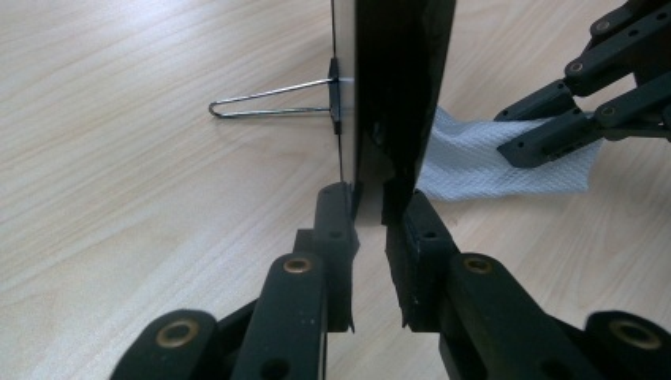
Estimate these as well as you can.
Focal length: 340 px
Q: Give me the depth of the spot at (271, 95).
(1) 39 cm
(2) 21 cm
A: (2) 21 cm
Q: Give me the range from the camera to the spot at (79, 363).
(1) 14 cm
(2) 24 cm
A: (1) 14 cm
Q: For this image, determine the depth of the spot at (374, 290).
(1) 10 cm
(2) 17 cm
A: (2) 17 cm
